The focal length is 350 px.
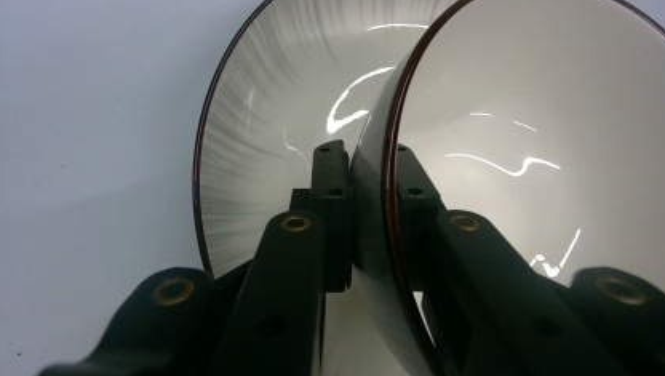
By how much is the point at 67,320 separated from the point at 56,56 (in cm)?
8.7

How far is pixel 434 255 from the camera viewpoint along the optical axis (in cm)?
7.3

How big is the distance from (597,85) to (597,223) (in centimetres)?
5.6

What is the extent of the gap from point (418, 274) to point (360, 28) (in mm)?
100

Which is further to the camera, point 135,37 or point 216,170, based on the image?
point 135,37

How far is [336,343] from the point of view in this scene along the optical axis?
120 mm

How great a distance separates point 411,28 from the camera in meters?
0.14

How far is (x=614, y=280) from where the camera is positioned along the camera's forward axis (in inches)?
2.39

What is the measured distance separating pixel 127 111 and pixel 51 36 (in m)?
0.04

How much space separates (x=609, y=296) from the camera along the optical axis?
0.189 ft

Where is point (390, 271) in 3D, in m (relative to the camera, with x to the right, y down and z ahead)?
(0.012, 0.017, 0.072)

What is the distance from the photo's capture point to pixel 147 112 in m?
0.12

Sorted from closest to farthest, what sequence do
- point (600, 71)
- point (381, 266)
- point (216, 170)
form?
1. point (381, 266)
2. point (216, 170)
3. point (600, 71)

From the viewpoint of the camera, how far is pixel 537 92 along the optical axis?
131mm

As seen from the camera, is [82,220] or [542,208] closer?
[82,220]

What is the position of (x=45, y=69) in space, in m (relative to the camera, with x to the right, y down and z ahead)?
(-0.096, -0.040, 0.116)

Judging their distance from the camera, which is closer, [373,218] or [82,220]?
[373,218]

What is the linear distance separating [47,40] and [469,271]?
0.15 metres

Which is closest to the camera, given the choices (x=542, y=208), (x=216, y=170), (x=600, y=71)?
(x=216, y=170)

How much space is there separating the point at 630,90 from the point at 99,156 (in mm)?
184

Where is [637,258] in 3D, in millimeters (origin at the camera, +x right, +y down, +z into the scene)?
(119, 27, 133)

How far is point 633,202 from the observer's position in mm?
133

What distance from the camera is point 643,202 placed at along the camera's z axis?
0.429 feet
